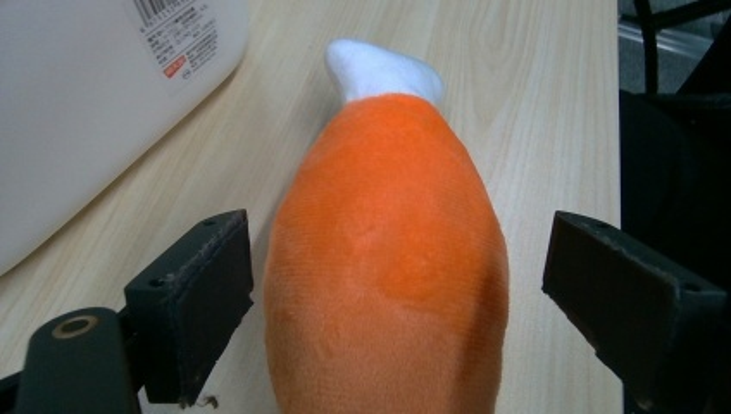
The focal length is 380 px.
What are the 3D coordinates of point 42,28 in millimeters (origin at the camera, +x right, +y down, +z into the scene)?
(-79, -43, 90)

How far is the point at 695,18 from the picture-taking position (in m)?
1.138

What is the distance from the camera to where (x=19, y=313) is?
0.131m

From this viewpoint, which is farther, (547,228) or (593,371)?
(547,228)

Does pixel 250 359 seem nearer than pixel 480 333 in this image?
No

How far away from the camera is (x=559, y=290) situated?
9.1 cm

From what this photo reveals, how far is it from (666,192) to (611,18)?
0.493 ft

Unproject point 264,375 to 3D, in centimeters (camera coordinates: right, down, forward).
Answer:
(-3.6, 6.0, 13.2)

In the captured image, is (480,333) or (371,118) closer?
(480,333)

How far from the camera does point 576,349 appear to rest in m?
0.148

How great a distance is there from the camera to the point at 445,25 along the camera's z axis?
210 millimetres

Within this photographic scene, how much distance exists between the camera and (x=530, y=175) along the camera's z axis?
17.7 centimetres

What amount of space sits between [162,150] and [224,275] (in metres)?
0.107

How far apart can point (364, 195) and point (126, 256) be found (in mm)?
104

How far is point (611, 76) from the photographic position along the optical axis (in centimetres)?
20.7

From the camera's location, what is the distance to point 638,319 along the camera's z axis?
0.068m

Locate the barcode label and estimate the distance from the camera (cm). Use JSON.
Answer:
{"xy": [176, 33], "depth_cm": 12.5}

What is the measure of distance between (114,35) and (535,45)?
0.203m
